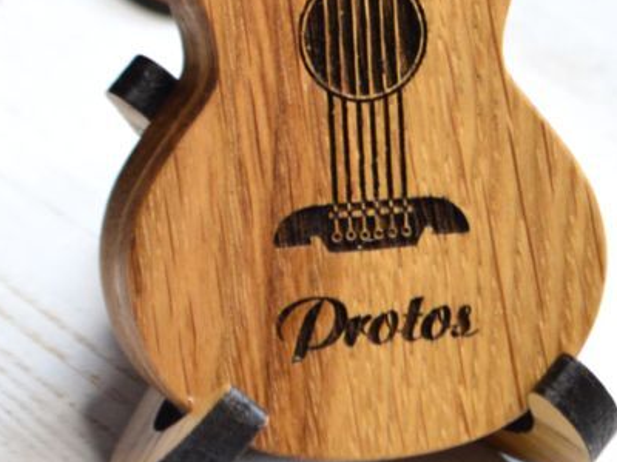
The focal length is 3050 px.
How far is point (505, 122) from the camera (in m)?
0.363
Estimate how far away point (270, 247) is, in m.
0.353
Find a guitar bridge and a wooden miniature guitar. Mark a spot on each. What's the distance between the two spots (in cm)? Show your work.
Guitar bridge: at (370, 222), depth ≈ 35.8 cm
Wooden miniature guitar: at (338, 53), depth ≈ 35.7 cm
Offset in the image plane ≈ 2.0 cm
Depth offset = 35.8 - 35.7 = 0.1 cm
Distance = √(offset in the image plane² + depth offset²) = √(2.0² + 0.1²) = 2.0 cm
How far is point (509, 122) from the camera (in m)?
0.363
